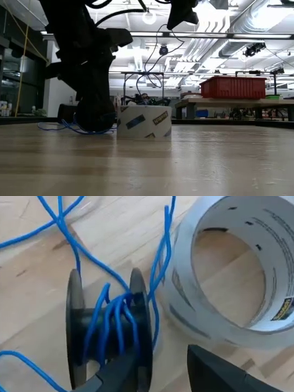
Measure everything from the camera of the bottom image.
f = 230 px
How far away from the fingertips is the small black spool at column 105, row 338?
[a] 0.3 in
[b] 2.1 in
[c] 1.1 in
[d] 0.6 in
c
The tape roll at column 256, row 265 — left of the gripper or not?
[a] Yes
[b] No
b
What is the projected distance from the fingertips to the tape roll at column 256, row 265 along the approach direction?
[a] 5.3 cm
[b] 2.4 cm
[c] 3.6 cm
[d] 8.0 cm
d
